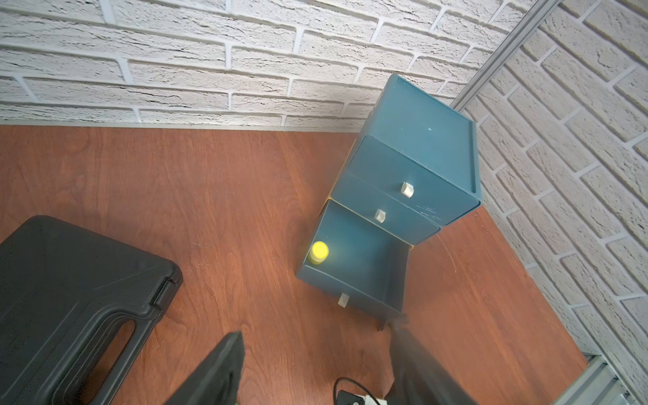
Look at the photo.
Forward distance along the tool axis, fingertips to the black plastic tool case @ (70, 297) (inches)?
Something like 5.0 in.
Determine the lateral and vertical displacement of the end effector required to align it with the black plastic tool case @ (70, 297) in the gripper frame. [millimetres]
It's 286 mm left and 115 mm down in the gripper's frame.
